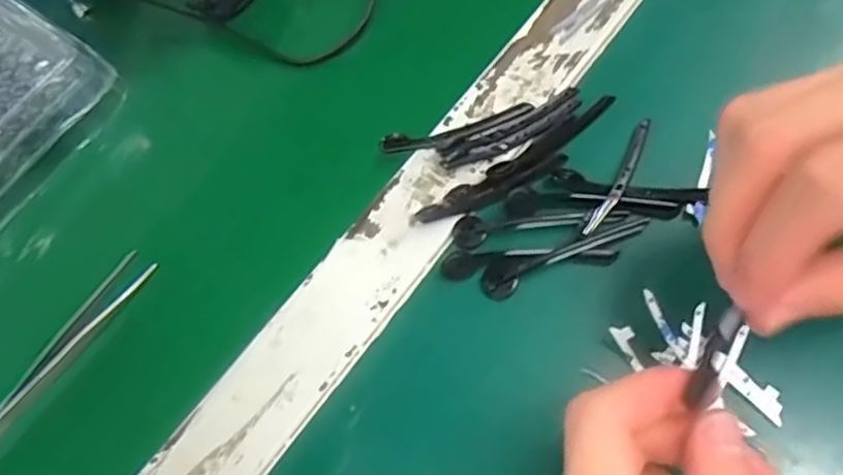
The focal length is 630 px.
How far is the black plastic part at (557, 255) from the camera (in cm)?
26.6
